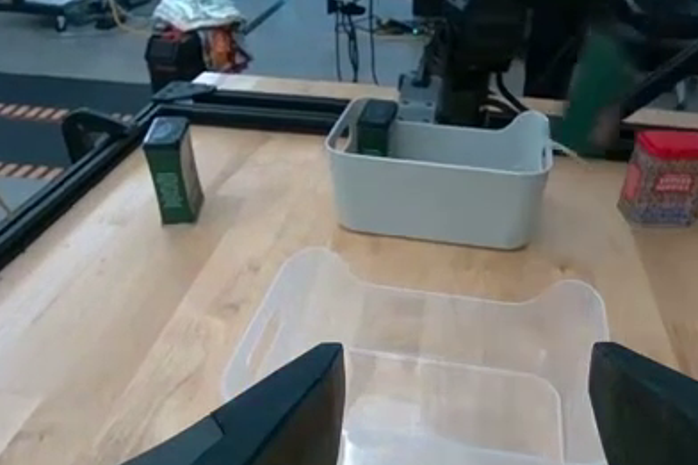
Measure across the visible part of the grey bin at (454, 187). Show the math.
True size: about 17.6 cm
Edges: (331, 167), (543, 182)
Size in pixels = sqrt((543 - 331)^2 + (182 - 167)^2) = 213 px
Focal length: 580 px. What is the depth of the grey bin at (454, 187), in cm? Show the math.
Distance from the camera = focal length * true size / size in pixels = 580 * 17.6 / 213 = 47.9 cm
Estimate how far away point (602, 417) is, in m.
0.100
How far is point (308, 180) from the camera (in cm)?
60.9
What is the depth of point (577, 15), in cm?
86.9
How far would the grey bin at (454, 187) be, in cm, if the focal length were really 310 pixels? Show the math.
Distance from the camera = focal length * true size / size in pixels = 310 * 17.6 / 213 = 25.6 cm
